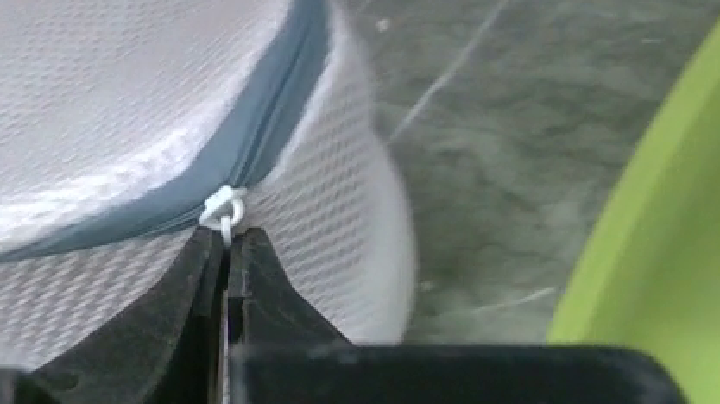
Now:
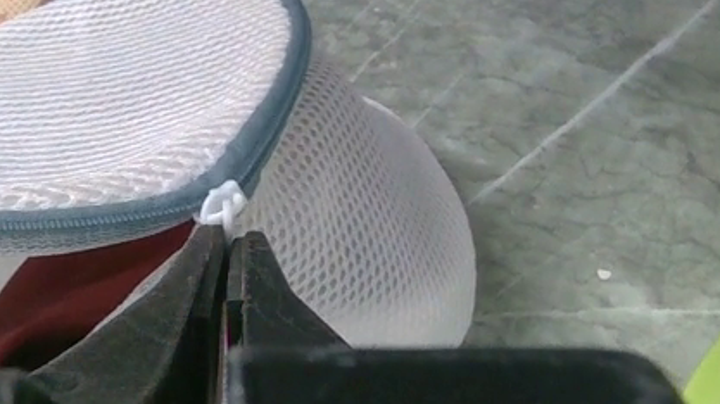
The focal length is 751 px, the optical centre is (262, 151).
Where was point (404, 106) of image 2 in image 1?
hidden
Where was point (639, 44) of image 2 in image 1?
[423, 80]
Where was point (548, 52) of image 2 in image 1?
hidden
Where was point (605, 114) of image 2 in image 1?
[404, 144]
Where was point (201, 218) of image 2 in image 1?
moved
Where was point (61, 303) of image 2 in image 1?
moved
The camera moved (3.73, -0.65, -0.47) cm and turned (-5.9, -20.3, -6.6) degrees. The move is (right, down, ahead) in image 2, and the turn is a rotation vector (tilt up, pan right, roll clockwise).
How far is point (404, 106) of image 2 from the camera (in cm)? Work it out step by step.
In image 1: hidden, so can't triangulate
Depth by eye ~ 31.0 cm
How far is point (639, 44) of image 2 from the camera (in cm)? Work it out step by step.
In image 1: (423, 80)
Lens distortion: small
With the camera's turn undone = (423, 80) rotated by (5.9, 20.3, 6.6) degrees = (758, 22)
Disparity in x = 758 - 639 = 119 px
Pixels from centre = 758 - 262 = 496 px
Depth = (focal length * move right - pixels from centre * move ahead) / disparity = (751 * 3.73 - 496 * (-0.47)) / 119 = (2801.23 - (-233.12)) / 119 = 3034.35 / 119 = 25.5 cm
